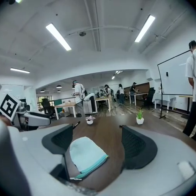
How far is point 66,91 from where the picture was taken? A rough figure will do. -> About 442 centimetres
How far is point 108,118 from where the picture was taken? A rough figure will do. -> About 62 centimetres
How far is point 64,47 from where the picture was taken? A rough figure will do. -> About 142 centimetres
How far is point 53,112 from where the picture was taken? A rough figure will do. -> About 235 centimetres
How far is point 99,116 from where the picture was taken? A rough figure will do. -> About 255 centimetres
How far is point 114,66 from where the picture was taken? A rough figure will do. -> About 261 centimetres
